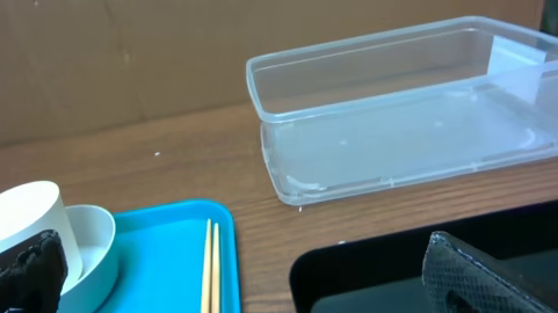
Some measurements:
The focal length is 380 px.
If I want a cropped picture showing the chopstick located at 211,270 without the cup located at 22,212, should I cut from the left or right side?
=> left
Discarding the one that sits higher in the picture, which of the cup located at 22,212 or the chopstick located at 211,270 is kept?
=> the chopstick
Counting the cup located at 22,212 and the chopstick located at 211,270, how many lie further right in the image than the chopstick located at 211,270: one or none?
=> none
